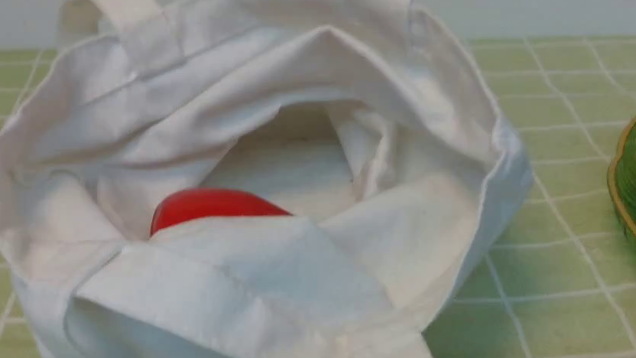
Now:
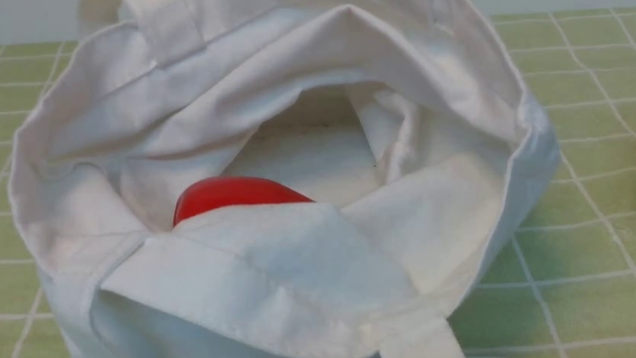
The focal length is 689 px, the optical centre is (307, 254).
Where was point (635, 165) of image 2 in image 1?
[606, 188]
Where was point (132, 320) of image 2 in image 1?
[109, 324]
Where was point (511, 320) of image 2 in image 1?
[484, 335]
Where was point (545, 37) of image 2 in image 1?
[520, 62]
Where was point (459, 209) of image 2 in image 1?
[436, 224]
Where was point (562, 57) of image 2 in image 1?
[537, 82]
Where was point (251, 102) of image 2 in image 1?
[233, 113]
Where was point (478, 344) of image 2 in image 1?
out of view
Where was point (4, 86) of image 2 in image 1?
out of view
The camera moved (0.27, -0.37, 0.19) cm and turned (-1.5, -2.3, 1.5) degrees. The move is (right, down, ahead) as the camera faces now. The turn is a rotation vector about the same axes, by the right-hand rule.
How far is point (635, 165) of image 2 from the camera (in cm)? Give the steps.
In image 1: (606, 188)
Lens distortion: small
With the camera's turn undone = (606, 188) rotated by (1.5, 2.3, -1.5) degrees = (638, 160)
Shift in y = 160 - 165 = -5 px, too small to triangulate
Depth by eye: about 38.7 cm
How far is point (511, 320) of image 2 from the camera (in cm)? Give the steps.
In image 1: (484, 335)
Lens distortion: small
With the camera's turn undone = (484, 335) rotated by (1.5, 2.3, -1.5) degrees = (515, 313)
Shift in y = 313 - 320 = -7 px, too small to triangulate
Depth by eye: about 30.9 cm
